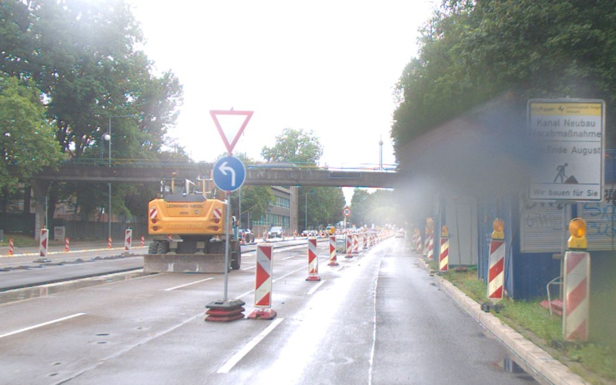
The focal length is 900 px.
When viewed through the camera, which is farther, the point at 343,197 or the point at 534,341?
the point at 343,197

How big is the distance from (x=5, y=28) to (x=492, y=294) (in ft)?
209

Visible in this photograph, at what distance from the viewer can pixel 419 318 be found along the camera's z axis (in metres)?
15.8

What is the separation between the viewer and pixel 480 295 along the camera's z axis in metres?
19.4

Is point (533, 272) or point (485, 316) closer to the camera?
point (485, 316)

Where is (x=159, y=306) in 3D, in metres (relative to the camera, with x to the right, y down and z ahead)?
(-2.87, 2.11, 17.71)

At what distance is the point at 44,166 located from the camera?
72.9 m

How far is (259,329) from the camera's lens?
45.8 feet

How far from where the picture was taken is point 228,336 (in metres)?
13.0

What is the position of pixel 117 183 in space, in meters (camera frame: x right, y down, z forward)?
(-16.69, -0.71, 81.18)

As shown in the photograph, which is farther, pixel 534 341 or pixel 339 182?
pixel 339 182

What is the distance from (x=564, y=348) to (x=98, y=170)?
65.8 metres

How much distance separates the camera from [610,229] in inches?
662

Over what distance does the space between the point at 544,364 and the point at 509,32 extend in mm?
16119

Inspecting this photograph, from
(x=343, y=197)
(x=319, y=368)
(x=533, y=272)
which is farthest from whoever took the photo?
(x=343, y=197)

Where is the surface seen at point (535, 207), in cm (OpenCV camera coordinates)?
(434, 26, 1693)

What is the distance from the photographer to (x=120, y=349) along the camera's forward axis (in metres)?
11.6

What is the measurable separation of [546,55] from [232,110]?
11213 mm

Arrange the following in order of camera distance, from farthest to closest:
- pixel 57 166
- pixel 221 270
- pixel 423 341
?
pixel 57 166 → pixel 221 270 → pixel 423 341

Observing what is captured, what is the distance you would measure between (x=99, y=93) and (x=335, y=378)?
68089 millimetres

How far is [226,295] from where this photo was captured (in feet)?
67.4

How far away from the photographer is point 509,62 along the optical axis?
78.1ft

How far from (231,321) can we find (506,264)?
6.14m
